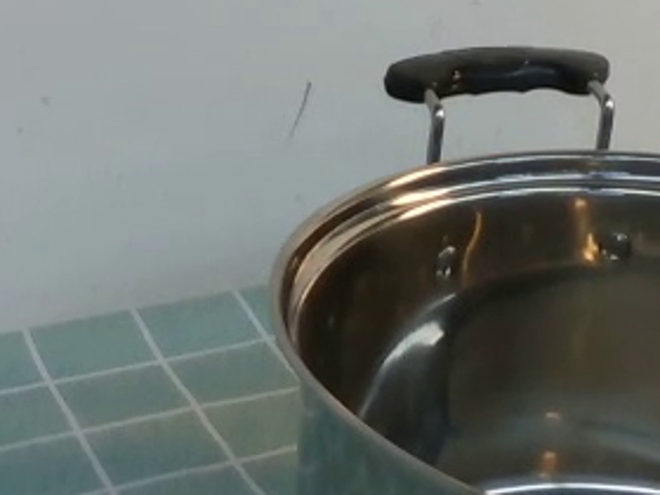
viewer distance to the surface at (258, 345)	24.7 inches
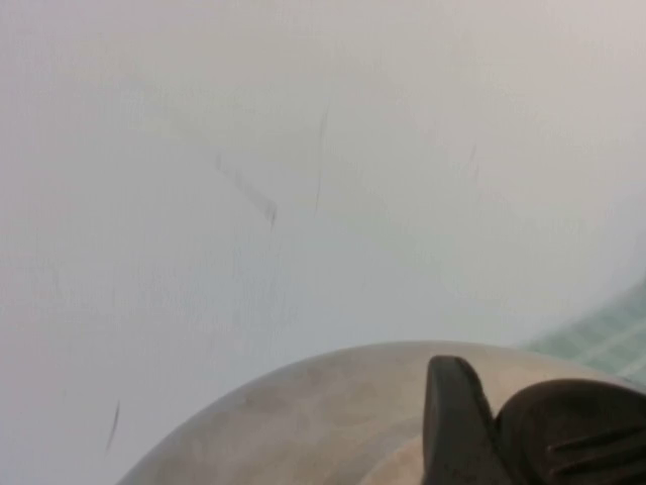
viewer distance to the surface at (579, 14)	20.7 inches
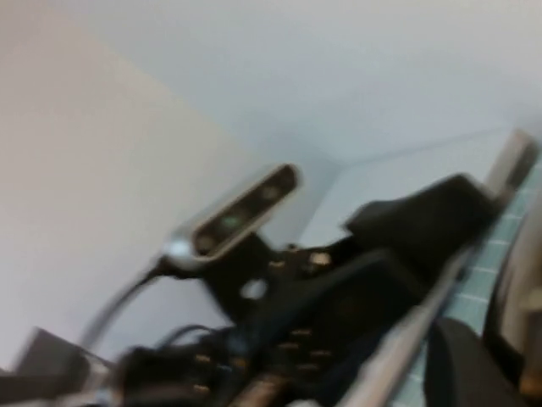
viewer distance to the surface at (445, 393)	3.9 inches
